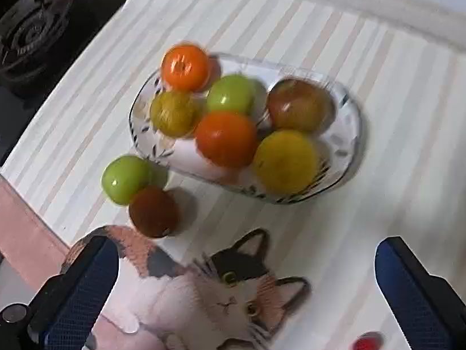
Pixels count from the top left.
Is the yellowish fruit at (287, 161) thinner than 0.13 meters in width?
[A] No
[B] Yes
Answer: B
Is the yellowish fruit at (287, 161) to the left or right of the green apple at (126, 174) in the image?
[A] left
[B] right
Answer: B
